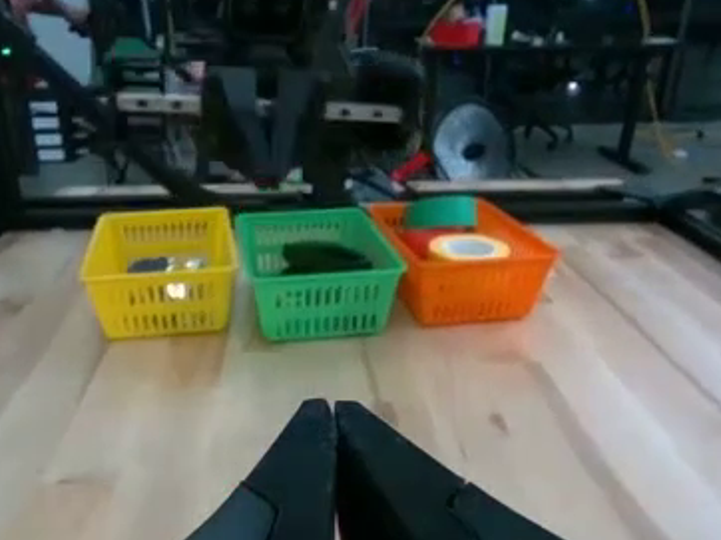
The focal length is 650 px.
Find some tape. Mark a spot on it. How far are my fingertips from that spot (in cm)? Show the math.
Where the fingertips would meet: at (346, 435), depth ~ 10.9 cm
Tape: at (467, 248), depth ~ 49.7 cm
Ahead = object depth - fingertip depth = 49.7 - 10.9 = 38.8 cm
Right of the fingertips ~ 12.9 cm
Down from the fingertips ~ -7.7 cm
Distance = sqrt(ahead**2 + right**2 + down**2) = sqrt(38.8**2 + 12.9**2 + (-7.7)**2) = 41.6 cm
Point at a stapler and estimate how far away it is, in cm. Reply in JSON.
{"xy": [325, 258], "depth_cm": 52.8}
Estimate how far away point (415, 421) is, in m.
0.38
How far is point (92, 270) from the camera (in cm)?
47.5
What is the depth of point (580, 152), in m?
4.28
